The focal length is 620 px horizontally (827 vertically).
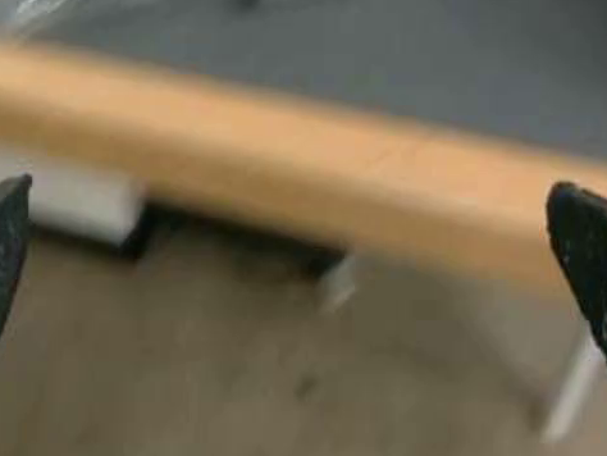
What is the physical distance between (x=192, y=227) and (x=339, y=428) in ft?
1.569

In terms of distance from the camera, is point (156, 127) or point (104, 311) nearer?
point (156, 127)

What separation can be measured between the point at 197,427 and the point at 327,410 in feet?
0.742

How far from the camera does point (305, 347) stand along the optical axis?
1.195 m

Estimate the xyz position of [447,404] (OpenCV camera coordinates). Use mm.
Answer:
(250, 232, 1160)

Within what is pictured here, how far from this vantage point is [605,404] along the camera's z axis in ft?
3.958

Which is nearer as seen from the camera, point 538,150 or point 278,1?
point 538,150

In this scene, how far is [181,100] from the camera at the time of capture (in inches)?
10.05

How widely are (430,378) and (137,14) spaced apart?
38.90 inches

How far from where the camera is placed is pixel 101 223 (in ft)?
4.077

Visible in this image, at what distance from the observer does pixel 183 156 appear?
23.7 cm

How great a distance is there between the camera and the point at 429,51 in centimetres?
30.2

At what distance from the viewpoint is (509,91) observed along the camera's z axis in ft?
0.938

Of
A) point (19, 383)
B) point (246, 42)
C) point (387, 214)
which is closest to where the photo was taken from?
point (387, 214)

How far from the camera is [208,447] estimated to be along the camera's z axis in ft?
3.400

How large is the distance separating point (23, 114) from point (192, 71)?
7.3cm

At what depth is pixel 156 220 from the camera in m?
1.331

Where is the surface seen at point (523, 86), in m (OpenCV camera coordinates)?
(0.097, -0.048, 0.288)

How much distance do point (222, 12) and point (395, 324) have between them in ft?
3.287

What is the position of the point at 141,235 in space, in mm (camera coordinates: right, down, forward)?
(-342, 11, 1285)

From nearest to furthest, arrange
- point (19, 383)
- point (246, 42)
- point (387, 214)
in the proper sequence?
point (387, 214)
point (246, 42)
point (19, 383)

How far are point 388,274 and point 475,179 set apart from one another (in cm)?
110.5

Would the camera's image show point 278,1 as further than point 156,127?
Yes
